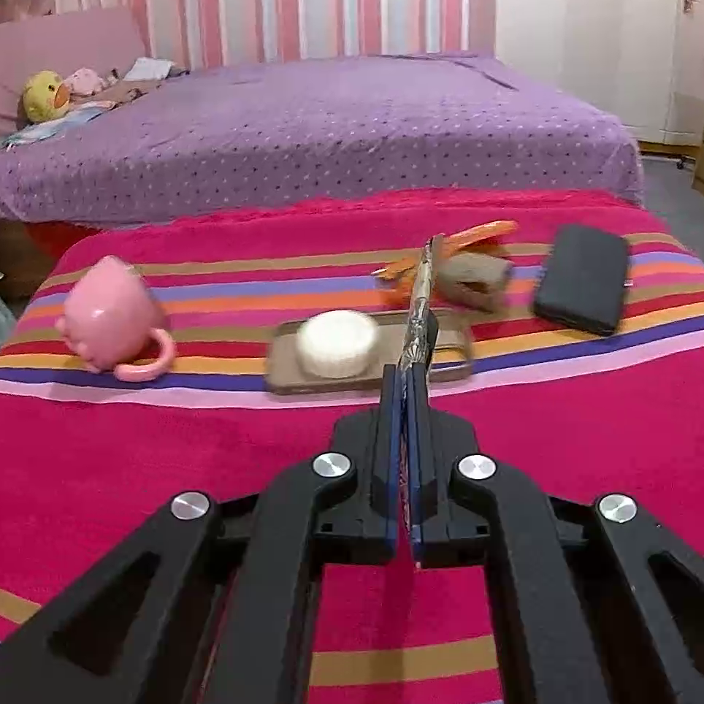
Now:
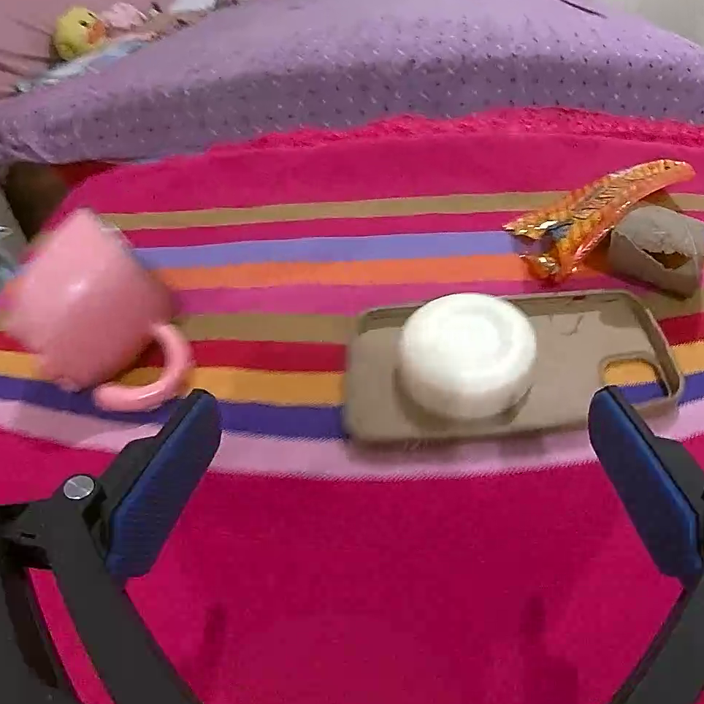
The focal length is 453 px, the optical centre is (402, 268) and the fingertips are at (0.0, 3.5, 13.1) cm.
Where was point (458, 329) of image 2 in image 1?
[331, 329]
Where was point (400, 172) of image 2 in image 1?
[312, 239]
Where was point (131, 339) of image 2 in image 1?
[139, 338]
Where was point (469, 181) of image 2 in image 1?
[359, 243]
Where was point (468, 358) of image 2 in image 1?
[336, 344]
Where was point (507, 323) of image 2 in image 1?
[362, 326]
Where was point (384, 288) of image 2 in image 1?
[295, 310]
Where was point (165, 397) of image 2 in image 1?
[160, 372]
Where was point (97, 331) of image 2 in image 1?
[119, 330]
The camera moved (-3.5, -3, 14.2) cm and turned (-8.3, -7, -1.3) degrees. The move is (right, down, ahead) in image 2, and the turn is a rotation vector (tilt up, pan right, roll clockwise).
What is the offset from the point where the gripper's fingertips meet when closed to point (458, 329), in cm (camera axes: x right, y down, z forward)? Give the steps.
Match in image 1: (331, 329)
Lens distortion: small
Without the rotation = (331, 329) rotated by (8.3, 7, 1.3) degrees = (387, 262)
Shift in x = 387 - 458 = -71 px
Pixels from centre = 387 - 402 = -15 px
Depth = (focal length * move right - pixels from centre * move ahead) / shift = (453 * (-3.5) - (-15) * 14.2) / (-71) = (-1585.5 - (-213)) / (-71) = -1372.5 / (-71) = 19.3 cm
Right of the camera = (x - centre x) * depth / focal length = (458 - 402) * 19.3 / 453 = 2.4 cm
Down from the camera = (y - centre y) * depth / focal length = (329 - 268) * 19.3 / 453 = 2.6 cm
From the fingertips = (right, down, depth) - fingertips = (2.4, 2.6, 19.3) - (0.0, 3.5, 13.1) = (2.4, -0.9, 6.2) cm
Between the fingers? no
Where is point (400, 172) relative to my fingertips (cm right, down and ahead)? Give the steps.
Match in image 1: (312, 239)
Lens distortion: too large to triangulate
Estimated depth: about 30.1 cm
Right of the camera = (x - centre x) * depth / focal length = (400 - 402) * 30.1 / 453 = -0.1 cm
Down from the camera = (y - centre y) * depth / focal length = (172 - 268) * 30.1 / 453 = -6.4 cm
From the fingertips = (right, down, depth) - fingertips = (-0.1, -6.4, 30.1) - (0.0, 3.5, 13.1) = (-0.1, -9.9, 17.0) cm
Between the fingers? no
